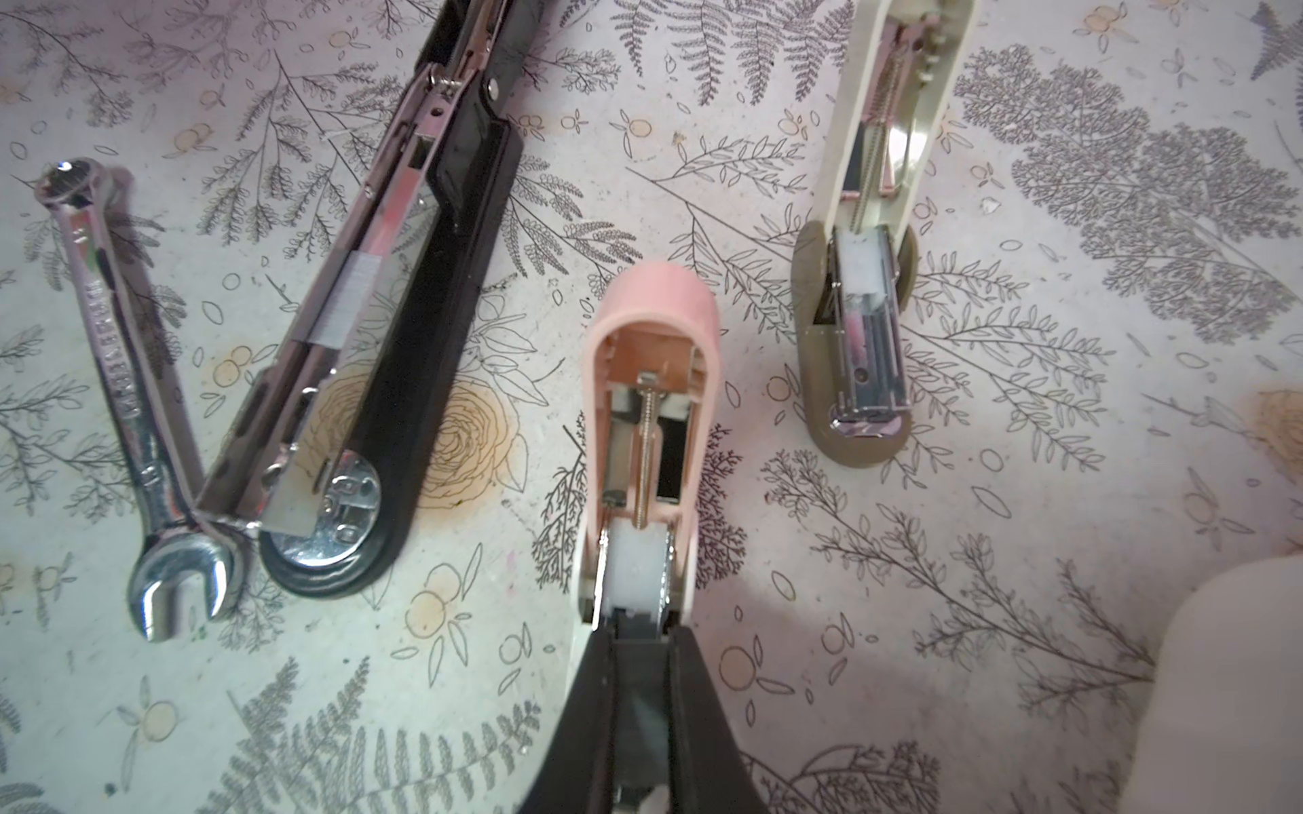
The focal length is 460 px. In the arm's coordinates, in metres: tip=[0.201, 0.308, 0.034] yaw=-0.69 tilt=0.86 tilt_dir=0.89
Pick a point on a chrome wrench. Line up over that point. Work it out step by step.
Chrome wrench: at (187, 547)
Going straight down, the gripper lands at: (638, 655)
Gap right in the image ≈ -0.121 m
Gap up in the image ≈ 0.022 m
Image right, in the arm's axes = (cos(yaw), sin(yaw)) = (cos(-0.69), sin(-0.69)) = (0.771, -0.637)
Image up, in the arm's axes = (-sin(yaw), cos(yaw)) = (0.637, 0.771)
Move = gap right × image right + gap up × image up = -0.121 × (0.771, -0.637) + 0.022 × (0.637, 0.771) = (-0.079, 0.094) m
Goal = tip + move = (0.201, 0.308) + (-0.079, 0.094) = (0.122, 0.402) m
Length of the move = √((-0.079)² + 0.094²) = 0.123 m
Lined up already (within 0.02 m)? 0.123 ≥ 0.02, so no
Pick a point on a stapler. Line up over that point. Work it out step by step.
Stapler: at (857, 247)
Going straight down, the gripper lands at: (638, 655)
Gap right in the image ≈ 0.061 m
Gap up in the image ≈ 0.094 m
Image right, in the arm's axes = (cos(yaw), sin(yaw)) = (cos(-0.69), sin(-0.69)) = (0.771, -0.637)
Image up, in the arm's axes = (-sin(yaw), cos(yaw)) = (0.637, 0.771)
Move = gap right × image right + gap up × image up = 0.061 × (0.771, -0.637) + 0.094 × (0.637, 0.771) = (0.107, 0.034) m
Goal = tip + move = (0.201, 0.308) + (0.107, 0.034) = (0.308, 0.342) m
Length of the move = √(0.107² + 0.034²) = 0.112 m
Lined up already (within 0.02 m)? 0.112 ≥ 0.02, so no
